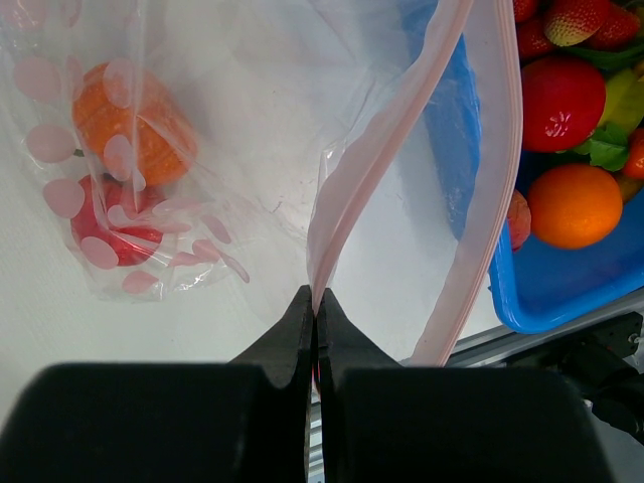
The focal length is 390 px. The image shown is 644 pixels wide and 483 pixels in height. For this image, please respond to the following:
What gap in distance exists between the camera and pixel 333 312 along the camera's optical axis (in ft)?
0.380

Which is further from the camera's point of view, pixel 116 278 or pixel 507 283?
pixel 116 278

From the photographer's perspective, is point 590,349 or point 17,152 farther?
point 590,349

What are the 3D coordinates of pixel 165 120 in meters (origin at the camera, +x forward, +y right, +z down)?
(0.296, -0.120, -0.095)

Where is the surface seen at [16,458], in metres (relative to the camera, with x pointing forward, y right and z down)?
(0.029, -0.023, 0.016)

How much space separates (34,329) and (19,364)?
4.0 cm

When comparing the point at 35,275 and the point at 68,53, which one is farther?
the point at 35,275

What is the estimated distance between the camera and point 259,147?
0.325m

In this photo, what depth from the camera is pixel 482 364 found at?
1.598 ft

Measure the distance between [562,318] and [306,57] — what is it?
291 millimetres

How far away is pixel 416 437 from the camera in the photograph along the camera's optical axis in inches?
1.43

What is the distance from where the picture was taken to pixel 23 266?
316mm

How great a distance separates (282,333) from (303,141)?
0.850ft

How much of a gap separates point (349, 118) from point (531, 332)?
228mm

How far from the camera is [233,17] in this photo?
11.25 inches

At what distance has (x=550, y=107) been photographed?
299 millimetres

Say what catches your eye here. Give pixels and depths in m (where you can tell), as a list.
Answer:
- pink zipper strip (372, 151)
- orange fruit (132, 126): 0.287 m
- red apple (561, 101): 0.297 m

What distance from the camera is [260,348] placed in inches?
3.44
